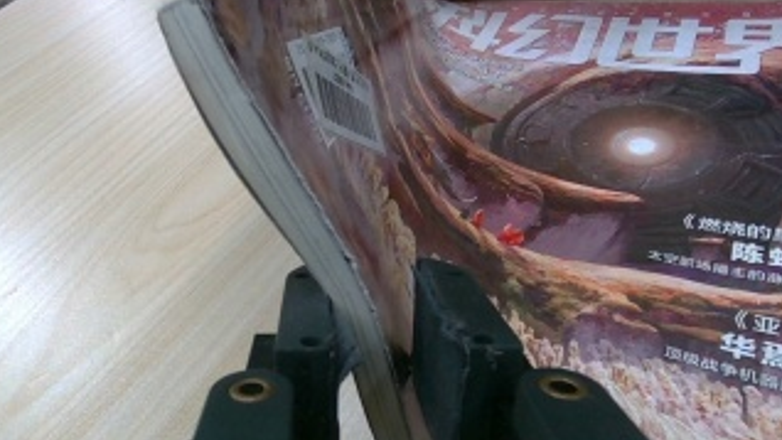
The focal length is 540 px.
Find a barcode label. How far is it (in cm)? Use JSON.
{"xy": [338, 87], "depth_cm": 14.8}
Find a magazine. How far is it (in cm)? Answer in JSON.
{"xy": [593, 148], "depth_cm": 19.6}
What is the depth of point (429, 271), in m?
0.102
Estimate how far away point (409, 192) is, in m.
0.181
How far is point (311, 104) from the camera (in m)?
0.115
